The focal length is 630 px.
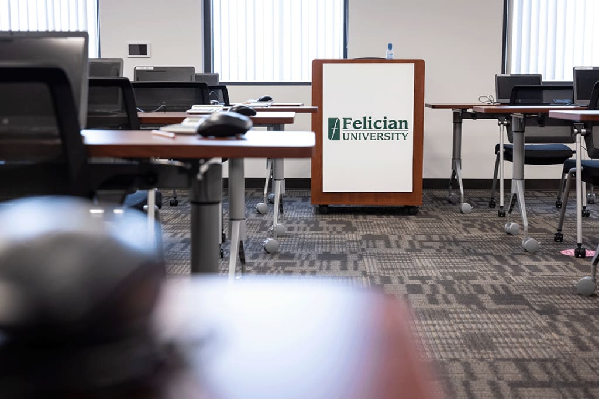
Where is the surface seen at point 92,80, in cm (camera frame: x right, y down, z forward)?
(-82, -47, 252)

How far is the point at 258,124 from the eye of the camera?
7.94ft

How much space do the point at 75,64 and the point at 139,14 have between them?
522 centimetres

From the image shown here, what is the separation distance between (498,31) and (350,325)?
20.3 feet

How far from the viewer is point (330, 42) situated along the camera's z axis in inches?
245

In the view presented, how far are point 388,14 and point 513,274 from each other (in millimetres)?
3685

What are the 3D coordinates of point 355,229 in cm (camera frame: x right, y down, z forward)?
(38, 20, 426)

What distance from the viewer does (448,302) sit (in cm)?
263

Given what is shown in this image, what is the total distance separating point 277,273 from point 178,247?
2.87 feet

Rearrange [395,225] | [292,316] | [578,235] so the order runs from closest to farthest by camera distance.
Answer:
[292,316] < [578,235] < [395,225]

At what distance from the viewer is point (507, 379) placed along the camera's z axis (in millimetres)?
1881

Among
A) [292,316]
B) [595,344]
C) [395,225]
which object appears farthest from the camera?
[395,225]

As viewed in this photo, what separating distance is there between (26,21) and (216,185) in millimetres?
5722

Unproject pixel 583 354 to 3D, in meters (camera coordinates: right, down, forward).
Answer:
(0.92, 0.50, 2.06)

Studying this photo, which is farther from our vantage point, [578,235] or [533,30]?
[533,30]

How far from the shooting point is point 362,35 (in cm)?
611

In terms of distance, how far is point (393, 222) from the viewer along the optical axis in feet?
14.8

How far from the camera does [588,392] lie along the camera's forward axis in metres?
1.79

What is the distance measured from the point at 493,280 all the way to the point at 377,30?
3718mm

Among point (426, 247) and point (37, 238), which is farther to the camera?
point (426, 247)

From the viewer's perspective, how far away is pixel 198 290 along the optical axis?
0.52 meters

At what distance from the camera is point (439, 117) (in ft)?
20.3

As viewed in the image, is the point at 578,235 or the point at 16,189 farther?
the point at 578,235
